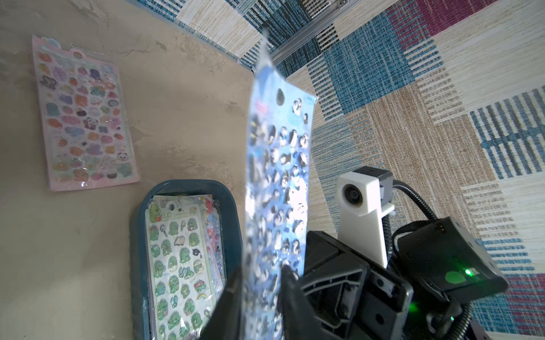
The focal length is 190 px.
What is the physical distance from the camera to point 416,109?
0.513 meters

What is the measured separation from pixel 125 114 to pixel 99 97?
3.7 centimetres

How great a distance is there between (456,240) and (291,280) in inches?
5.76

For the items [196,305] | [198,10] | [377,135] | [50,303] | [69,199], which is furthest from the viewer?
[377,135]

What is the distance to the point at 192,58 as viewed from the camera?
0.469 metres

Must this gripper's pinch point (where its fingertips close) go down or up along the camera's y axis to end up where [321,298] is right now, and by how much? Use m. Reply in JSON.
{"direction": "down", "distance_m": 0.050}

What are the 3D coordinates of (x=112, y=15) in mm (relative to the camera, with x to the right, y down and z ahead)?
(-269, -250, 338)

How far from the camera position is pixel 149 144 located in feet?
1.058

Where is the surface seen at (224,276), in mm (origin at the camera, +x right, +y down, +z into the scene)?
(-65, 175, 317)

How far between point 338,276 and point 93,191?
297 millimetres

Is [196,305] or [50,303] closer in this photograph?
[50,303]

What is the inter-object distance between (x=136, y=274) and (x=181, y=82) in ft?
1.158

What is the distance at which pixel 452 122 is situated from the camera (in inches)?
18.73

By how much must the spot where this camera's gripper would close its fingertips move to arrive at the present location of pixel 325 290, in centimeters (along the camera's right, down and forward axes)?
(4.9, 4.3, 5.6)

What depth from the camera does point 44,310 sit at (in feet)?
0.619

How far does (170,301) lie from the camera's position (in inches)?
9.69

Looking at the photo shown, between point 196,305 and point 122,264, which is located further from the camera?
point 196,305

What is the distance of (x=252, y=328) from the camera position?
0.079 meters

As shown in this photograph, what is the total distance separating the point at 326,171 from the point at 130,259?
22.28 inches

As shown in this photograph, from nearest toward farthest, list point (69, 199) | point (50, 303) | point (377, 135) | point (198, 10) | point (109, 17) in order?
point (50, 303) < point (69, 199) < point (109, 17) < point (198, 10) < point (377, 135)

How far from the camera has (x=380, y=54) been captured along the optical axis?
54.9cm

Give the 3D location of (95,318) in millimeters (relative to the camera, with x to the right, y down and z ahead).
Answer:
(-188, 163, 214)

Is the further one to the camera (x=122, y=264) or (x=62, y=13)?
(x=62, y=13)

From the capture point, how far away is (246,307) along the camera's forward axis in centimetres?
7.8

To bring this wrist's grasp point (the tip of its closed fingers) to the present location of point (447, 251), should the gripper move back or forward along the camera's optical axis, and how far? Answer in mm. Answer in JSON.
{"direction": "forward", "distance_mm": 51}

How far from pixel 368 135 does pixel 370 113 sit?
0.063m

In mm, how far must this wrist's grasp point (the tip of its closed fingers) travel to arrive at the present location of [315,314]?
36
